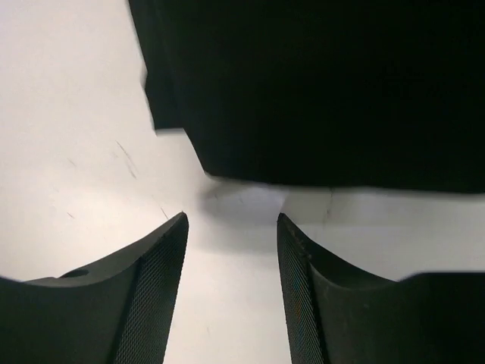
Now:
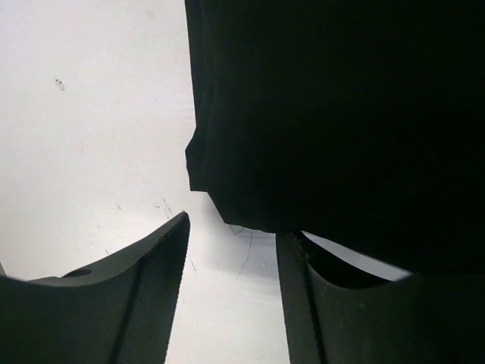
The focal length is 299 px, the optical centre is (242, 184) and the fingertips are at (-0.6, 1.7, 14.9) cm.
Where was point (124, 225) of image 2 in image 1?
[83, 183]
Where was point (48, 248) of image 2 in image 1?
[6, 224]
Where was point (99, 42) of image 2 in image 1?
out of view
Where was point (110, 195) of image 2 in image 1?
[59, 151]
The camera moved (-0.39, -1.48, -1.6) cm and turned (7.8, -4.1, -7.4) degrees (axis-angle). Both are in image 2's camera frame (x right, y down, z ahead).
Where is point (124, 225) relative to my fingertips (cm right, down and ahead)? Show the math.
In image 1: (83, 183)
Lens distortion: small
With the camera's turn undone = (83, 183) rotated by (-7.8, 4.1, 7.4) degrees = (108, 205)
Shift in y = 205 - 225 = -20 px
Pixels from centre = 205 - 184 = 21 px
Depth = (focal length * move down - pixels from centre * move ahead) / shift = (299 * (-1.48) - 21 * (-1.6)) / (-20) = (-442.52 - (-33.6)) / (-20) = -408.92 / (-20) = 20.4 cm
Right of the camera = (x - centre x) * depth / focal length = (124 - 242) * 20.4 / 299 = -8.1 cm
Down from the camera = (y - centre y) * depth / focal length = (225 - 184) * 20.4 / 299 = 2.8 cm
Offset = (right, down, depth) - fingertips = (-8.1, 2.8, 20.4) - (-0.6, 1.7, 14.9) = (-7.5, 1.1, 5.5) cm
Would the fingertips close on that exact spot? no
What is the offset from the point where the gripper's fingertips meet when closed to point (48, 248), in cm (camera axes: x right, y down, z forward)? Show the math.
In image 1: (6, 224)
Lens distortion: small
With the camera's turn undone = (6, 224) rotated by (-7.8, 4.1, 7.4) degrees = (29, 234)
Shift in x = 29 - 48 = -19 px
Pixels from centre = 29 - 242 = -213 px
Depth = (focal length * move right - pixels from centre * move ahead) / shift = (299 * (-0.39) - (-213) * (-1.6)) / (-19) = (-116.61 - 340.8) / (-19) = -457.41 / (-19) = 24.1 cm
Right of the camera: about -15.8 cm
Down from the camera: about 5.2 cm
Offset = (right, down, depth) - fingertips = (-15.8, 5.2, 24.1) - (-0.6, 1.7, 14.9) = (-15.2, 3.5, 9.2) cm
Would the fingertips close on that exact spot? no
